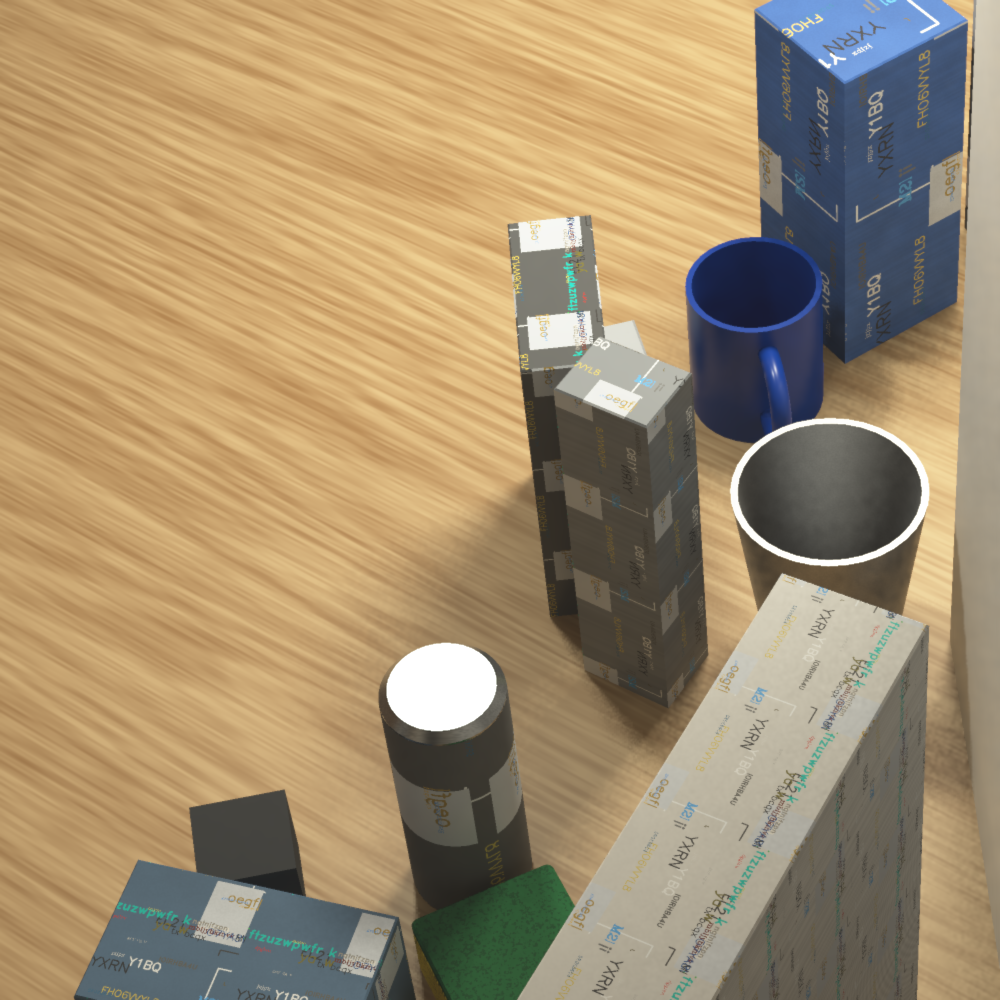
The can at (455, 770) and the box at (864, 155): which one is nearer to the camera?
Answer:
can
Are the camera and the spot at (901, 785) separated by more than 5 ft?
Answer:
nope
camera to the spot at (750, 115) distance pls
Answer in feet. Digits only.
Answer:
5.2
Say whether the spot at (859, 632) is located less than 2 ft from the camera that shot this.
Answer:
nope
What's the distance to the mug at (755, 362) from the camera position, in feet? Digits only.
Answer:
4.6
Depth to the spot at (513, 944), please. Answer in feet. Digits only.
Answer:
4.0
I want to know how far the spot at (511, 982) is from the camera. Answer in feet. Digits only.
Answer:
3.9
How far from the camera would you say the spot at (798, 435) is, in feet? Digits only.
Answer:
4.3
